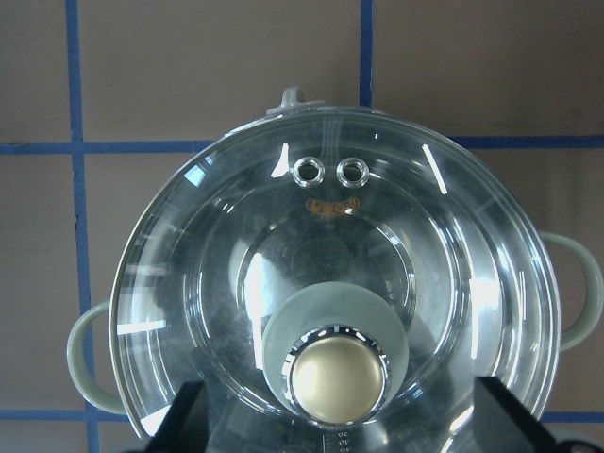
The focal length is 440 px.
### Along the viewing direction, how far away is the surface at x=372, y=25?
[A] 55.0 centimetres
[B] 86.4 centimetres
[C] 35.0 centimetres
C

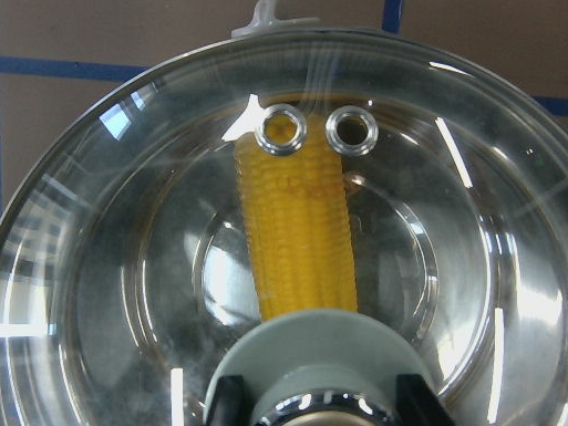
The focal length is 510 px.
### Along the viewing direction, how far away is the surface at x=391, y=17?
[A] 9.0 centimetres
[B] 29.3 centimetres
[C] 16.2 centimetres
B

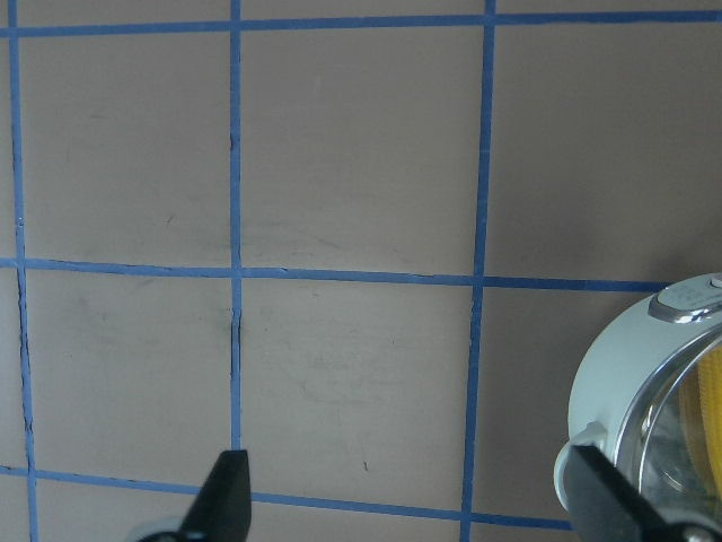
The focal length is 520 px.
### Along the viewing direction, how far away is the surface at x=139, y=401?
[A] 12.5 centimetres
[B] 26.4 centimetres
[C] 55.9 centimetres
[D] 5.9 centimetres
C

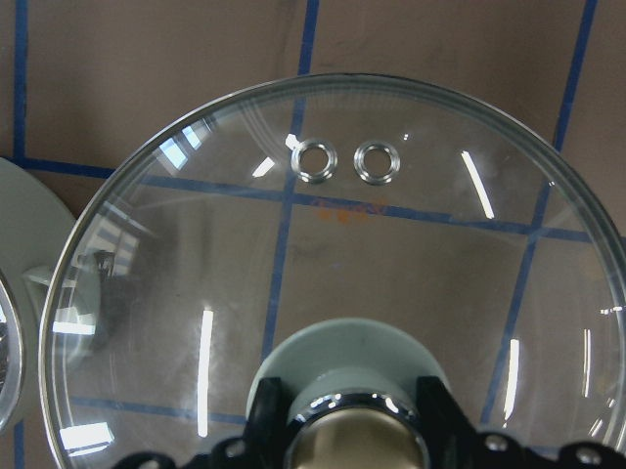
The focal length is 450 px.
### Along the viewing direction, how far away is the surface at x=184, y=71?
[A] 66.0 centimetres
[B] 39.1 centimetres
B

